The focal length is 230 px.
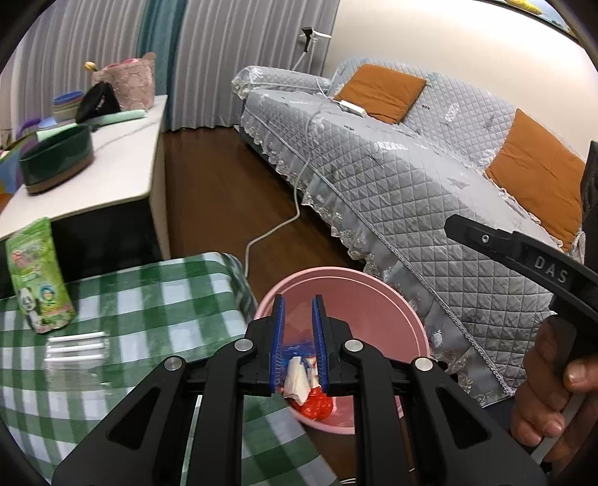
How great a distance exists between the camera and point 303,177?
868mm

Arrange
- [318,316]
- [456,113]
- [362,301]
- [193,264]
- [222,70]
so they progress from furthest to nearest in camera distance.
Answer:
[222,70]
[456,113]
[362,301]
[193,264]
[318,316]

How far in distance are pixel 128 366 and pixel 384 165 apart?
635mm

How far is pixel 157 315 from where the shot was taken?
20.2cm

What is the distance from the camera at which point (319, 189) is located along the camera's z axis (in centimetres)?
79.7

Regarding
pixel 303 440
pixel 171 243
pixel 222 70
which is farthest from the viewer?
pixel 222 70

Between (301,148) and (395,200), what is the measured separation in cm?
46.5

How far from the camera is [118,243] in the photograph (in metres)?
0.206

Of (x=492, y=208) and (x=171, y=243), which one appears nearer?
(x=492, y=208)

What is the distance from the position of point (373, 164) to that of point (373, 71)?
103.8cm

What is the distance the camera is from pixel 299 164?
0.876 metres

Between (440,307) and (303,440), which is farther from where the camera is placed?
(440,307)

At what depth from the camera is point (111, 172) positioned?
21.5cm

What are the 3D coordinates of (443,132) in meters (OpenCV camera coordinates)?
(0.731, -0.564, 0.904)

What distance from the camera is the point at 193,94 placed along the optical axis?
4.878ft

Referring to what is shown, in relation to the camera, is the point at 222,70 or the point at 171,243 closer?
the point at 171,243

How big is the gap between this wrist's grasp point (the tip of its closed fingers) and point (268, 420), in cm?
12.1

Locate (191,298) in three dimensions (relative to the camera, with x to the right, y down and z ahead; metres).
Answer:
(-0.119, 0.061, 0.229)

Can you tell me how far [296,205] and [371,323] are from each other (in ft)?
2.350

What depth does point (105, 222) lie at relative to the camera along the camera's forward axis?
183mm

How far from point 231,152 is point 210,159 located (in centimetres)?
17.9

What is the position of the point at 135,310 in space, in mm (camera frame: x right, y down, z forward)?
(-178, 72, 197)

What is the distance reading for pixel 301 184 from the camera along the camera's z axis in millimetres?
892

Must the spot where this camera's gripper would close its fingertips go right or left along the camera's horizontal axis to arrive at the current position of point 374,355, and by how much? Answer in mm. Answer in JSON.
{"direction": "right", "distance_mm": 26}

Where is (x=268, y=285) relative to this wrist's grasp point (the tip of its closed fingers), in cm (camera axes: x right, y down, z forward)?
(-8.9, 8.9, 53.5)

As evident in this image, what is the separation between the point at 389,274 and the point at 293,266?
11.99 inches

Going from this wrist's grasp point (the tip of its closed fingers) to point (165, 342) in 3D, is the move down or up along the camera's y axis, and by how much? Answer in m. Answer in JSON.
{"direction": "down", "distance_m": 0.063}
